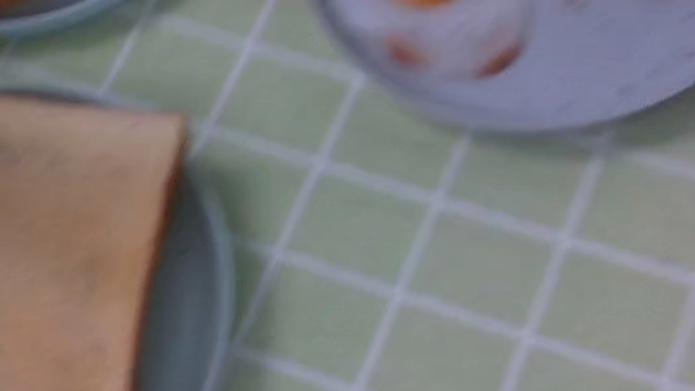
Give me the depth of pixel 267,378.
43.2 centimeters
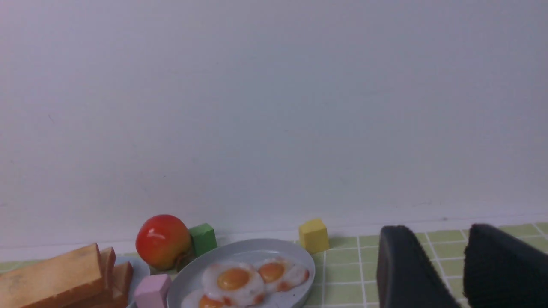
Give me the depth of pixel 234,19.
52.4 centimeters
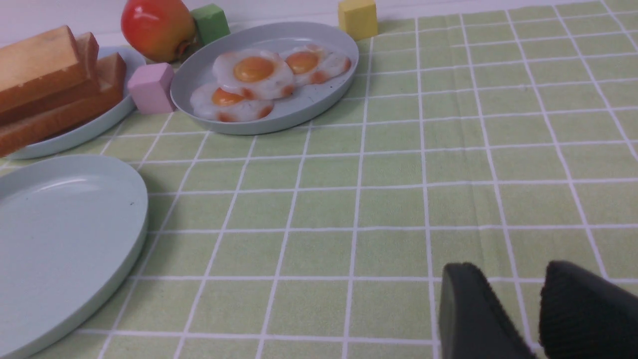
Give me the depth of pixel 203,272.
29.9 centimeters
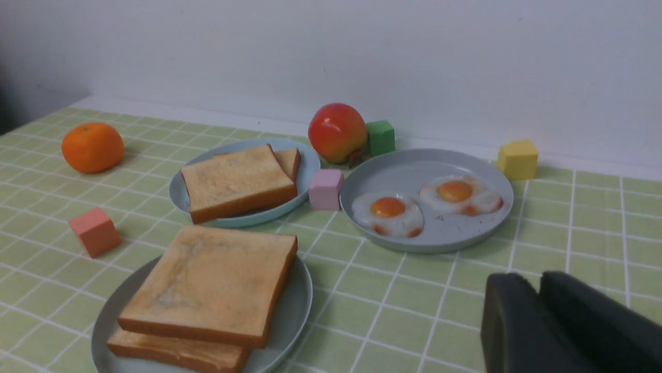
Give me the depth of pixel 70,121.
82.6 centimeters
